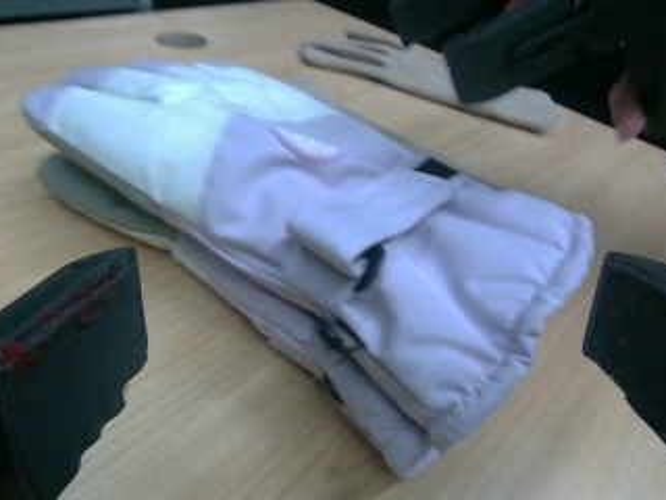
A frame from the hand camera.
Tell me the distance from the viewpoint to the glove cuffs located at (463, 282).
143 mm.
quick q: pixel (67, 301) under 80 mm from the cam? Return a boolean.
True
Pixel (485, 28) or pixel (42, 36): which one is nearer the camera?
Pixel (485, 28).
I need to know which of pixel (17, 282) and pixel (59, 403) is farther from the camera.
Pixel (17, 282).
